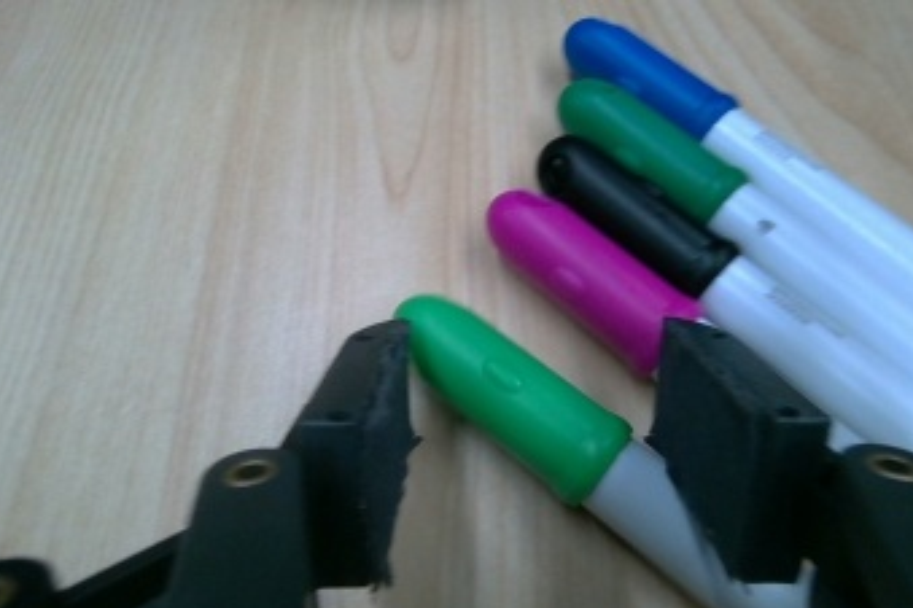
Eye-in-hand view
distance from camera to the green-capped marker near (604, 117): 12.9 centimeters
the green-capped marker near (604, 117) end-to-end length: 4.3 centimeters
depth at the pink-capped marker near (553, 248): 11.4 centimeters
